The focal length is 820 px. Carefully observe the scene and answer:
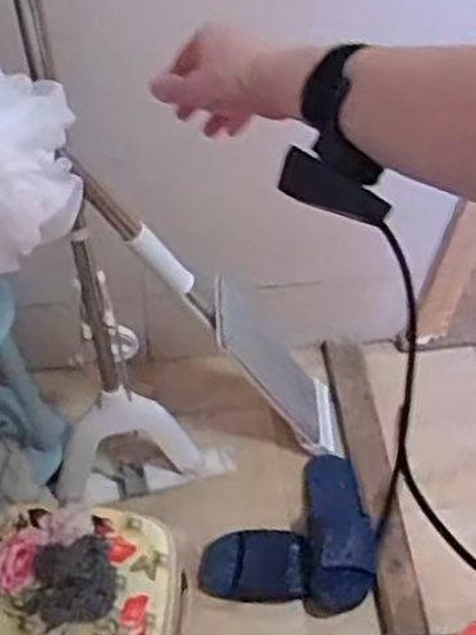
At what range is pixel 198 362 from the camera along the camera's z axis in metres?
1.392

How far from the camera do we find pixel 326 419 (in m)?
1.370

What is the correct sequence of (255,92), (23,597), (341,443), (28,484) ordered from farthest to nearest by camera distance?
(341,443), (28,484), (23,597), (255,92)

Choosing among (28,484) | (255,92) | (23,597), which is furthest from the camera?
(28,484)

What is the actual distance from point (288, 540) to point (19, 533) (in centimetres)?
43.4

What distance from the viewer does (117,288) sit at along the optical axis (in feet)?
4.147

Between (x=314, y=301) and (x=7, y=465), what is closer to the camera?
(x=7, y=465)

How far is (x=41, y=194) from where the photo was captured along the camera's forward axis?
0.681m

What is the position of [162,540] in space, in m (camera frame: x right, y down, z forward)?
(-0.091, 0.267, 1.003)

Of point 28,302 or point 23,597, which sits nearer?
point 23,597

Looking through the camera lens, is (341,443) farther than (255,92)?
Yes

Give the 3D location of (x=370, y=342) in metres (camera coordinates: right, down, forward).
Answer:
(0.234, 0.043, 1.443)

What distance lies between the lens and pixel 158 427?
3.956 feet

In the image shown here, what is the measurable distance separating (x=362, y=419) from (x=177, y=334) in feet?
1.109

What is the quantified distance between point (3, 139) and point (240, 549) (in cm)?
78.3

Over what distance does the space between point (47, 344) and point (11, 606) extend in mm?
488

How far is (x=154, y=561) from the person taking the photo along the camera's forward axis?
3.235ft

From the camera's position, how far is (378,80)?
17.24 inches

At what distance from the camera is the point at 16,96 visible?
0.664m

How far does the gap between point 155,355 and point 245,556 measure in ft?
1.179

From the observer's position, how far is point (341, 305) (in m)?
1.366

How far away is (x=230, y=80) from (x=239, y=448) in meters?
0.877

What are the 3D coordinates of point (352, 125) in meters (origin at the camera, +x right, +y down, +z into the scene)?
(0.064, -0.108, 0.451)
